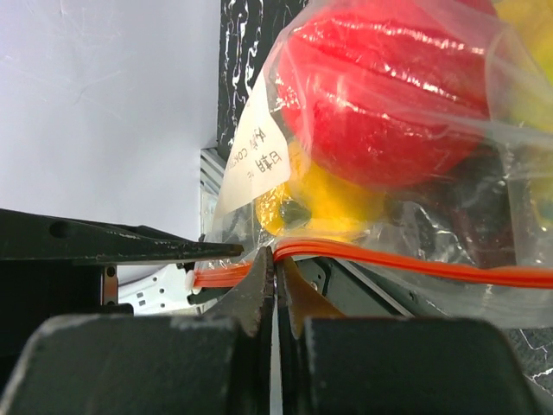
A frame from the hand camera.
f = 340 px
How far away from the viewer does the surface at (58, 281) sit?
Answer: 16.2 cm.
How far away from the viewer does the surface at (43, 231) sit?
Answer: 14.0 cm.
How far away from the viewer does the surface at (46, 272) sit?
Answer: 15.8 cm.
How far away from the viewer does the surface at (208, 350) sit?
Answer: 3.2 cm.
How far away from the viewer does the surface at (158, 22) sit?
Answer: 54.2 cm.
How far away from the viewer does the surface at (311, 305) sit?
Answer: 8.3 cm.
